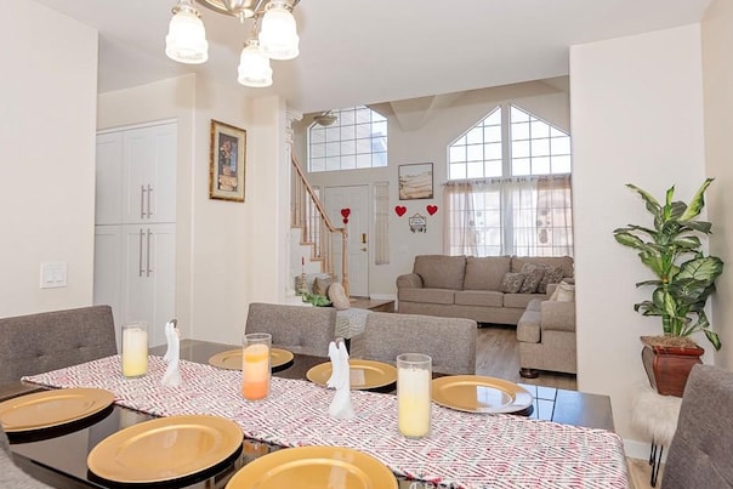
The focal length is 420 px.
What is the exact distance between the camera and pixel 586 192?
2530 millimetres

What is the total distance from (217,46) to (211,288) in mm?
1638

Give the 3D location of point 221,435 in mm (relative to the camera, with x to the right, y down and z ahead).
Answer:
(-320, 420, 920)

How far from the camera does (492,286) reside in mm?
6376

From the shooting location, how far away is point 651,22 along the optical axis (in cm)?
226

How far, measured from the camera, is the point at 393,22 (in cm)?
218

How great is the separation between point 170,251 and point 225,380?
1.93m

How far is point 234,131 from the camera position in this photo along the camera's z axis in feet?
10.7

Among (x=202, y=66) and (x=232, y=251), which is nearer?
(x=202, y=66)

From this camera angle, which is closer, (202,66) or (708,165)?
(708,165)

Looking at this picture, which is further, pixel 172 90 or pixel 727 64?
pixel 172 90

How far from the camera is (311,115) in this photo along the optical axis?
8476mm

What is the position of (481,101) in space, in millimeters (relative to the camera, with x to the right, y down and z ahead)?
(1974, -2475, 7224)

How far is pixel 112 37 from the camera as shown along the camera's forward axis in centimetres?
234

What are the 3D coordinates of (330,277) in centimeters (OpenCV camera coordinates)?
(-47, 43, 548)

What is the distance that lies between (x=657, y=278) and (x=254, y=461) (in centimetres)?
245

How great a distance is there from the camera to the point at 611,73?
248cm

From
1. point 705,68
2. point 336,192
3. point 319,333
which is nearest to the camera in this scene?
point 319,333

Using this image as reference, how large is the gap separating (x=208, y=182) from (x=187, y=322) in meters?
1.00

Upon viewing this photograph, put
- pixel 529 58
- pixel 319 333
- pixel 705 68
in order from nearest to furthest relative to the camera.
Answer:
pixel 319 333, pixel 705 68, pixel 529 58

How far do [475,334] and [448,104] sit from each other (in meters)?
6.56

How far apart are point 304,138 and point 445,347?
7775mm

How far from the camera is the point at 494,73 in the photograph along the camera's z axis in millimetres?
2880
